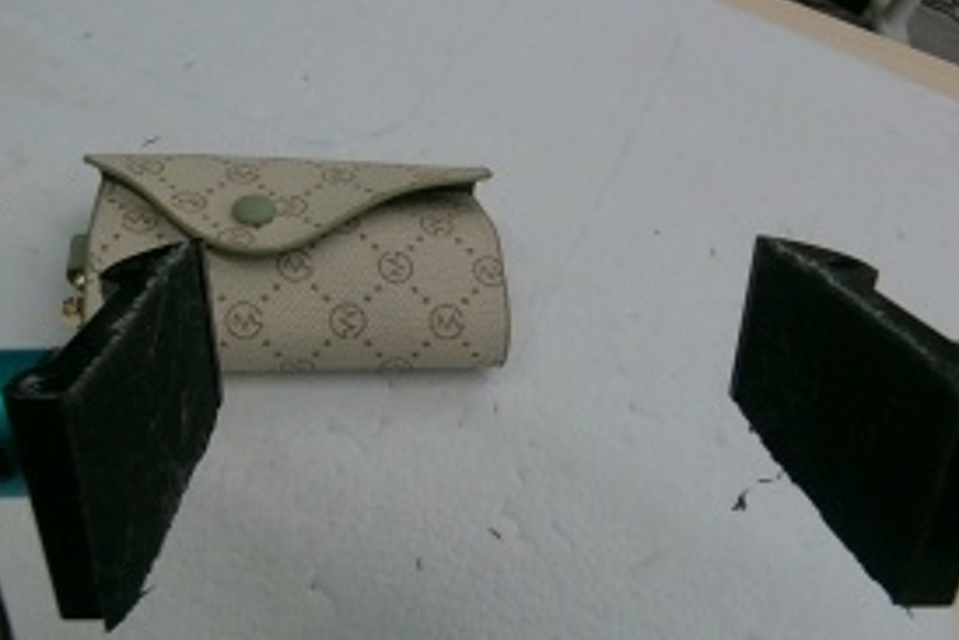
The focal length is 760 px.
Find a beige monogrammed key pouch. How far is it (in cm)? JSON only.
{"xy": [351, 246], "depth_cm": 18.6}
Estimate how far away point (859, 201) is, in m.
0.27
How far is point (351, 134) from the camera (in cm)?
25.2
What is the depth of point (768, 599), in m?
0.17
